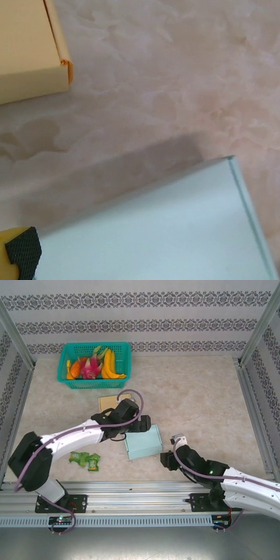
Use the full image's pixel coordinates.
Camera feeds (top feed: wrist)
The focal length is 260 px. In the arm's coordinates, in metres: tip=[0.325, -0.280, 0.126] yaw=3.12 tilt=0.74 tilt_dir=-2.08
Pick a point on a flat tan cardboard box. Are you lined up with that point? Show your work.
Flat tan cardboard box: pixel (2, 49)
Where the gripper would land, going straight down: (119, 223)
Gap right in the image ≈ -0.071 m
Gap up in the image ≈ 0.098 m
Image right, in the arm's axes = (cos(yaw), sin(yaw)) = (cos(3.12), sin(3.12)) = (-1.000, 0.022)
Image up, in the arm's axes = (-sin(yaw), cos(yaw)) = (-0.022, -1.000)
Move = gap right * image right + gap up * image up = -0.071 * (-1.000, 0.022) + 0.098 * (-0.022, -1.000) = (0.069, -0.100) m
New position = tip + move = (0.325, -0.280) + (0.069, -0.100) = (0.394, -0.380) m
Distance to move = sqrt(0.069^2 + (-0.100)^2) = 0.121 m
Lined up (within 0.02 m)? 0.121 >= 0.02, so no
